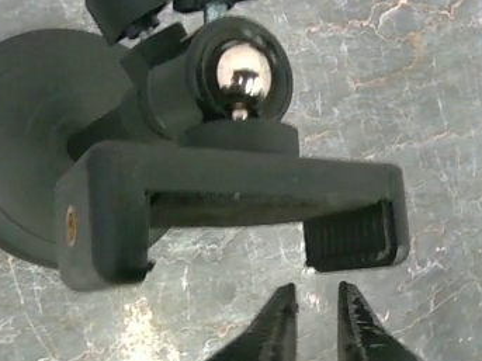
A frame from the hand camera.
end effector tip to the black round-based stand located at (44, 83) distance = 172 millimeters
